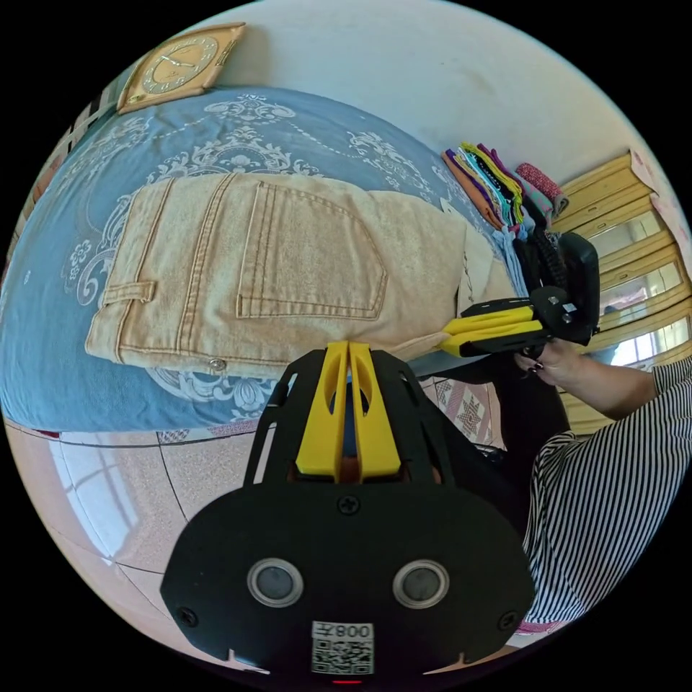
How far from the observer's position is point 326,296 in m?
0.222

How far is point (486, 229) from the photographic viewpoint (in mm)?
748

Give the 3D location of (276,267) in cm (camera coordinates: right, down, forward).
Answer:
(-7.7, -9.0, 19.5)

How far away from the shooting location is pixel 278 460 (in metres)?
0.062

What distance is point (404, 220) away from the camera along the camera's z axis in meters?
0.285

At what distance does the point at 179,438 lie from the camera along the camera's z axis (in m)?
0.583

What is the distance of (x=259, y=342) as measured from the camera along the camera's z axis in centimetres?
18.2

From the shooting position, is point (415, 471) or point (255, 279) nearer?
point (415, 471)

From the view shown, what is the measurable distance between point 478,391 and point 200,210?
1.932m

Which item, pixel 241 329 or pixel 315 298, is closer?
pixel 241 329

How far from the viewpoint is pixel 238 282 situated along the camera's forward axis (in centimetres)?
17.5

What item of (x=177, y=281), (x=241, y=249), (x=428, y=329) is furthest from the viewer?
(x=428, y=329)

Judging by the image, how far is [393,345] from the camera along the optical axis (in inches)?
10.73

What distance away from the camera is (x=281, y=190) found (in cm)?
20.5

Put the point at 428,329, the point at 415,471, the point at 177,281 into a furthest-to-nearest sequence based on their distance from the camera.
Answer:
the point at 428,329 > the point at 177,281 > the point at 415,471

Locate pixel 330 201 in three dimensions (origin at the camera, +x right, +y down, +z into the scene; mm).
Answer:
(-27, -220, 247)

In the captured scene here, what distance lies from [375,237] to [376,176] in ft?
1.036

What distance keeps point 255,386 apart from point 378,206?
0.318 metres

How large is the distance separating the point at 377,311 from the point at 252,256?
0.164m

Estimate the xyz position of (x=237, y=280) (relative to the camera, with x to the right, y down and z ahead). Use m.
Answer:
(-0.110, -0.072, 0.175)

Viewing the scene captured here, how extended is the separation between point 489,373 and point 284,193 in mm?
827

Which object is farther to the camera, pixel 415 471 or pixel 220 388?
pixel 220 388

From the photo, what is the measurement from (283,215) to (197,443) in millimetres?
850
